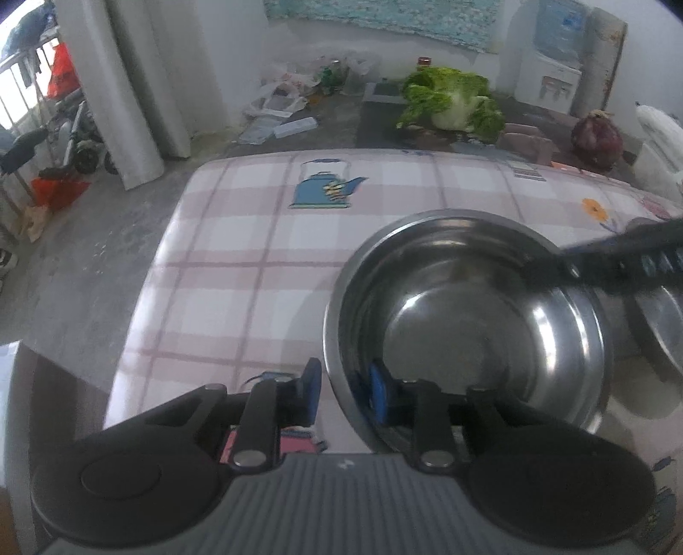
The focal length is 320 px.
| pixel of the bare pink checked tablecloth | (239,273) |
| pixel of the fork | No fork visible |
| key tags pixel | Can't see any key tags |
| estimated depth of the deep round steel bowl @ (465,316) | 19 centimetres |
